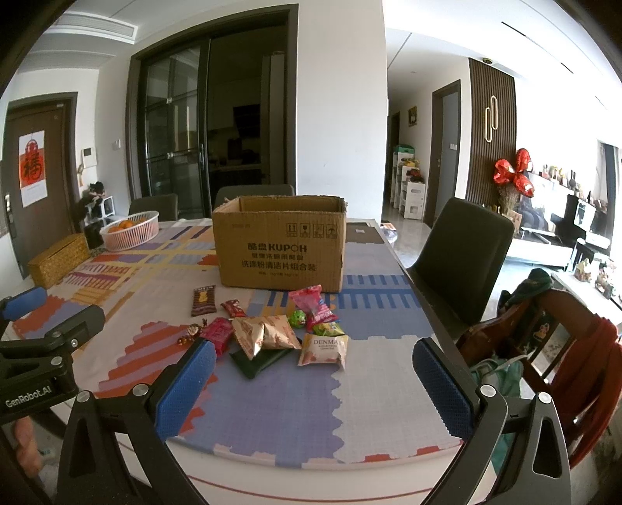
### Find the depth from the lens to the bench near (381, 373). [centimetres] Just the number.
27.9

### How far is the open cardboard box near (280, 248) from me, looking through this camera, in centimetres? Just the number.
40.3

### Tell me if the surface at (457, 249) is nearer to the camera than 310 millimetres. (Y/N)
N

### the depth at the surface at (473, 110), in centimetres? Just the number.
168.8

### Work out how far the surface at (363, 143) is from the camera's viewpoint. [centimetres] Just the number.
141.5

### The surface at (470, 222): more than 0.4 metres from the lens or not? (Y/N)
Y

